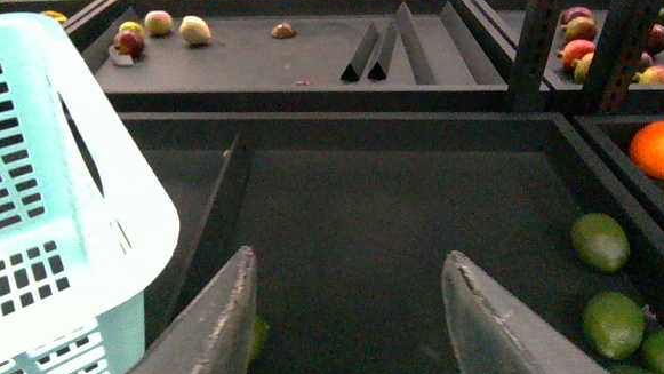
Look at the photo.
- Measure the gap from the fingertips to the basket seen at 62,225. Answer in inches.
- about 15.8in
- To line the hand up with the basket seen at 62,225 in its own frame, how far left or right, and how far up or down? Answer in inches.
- left by 9.4in, down by 7.5in
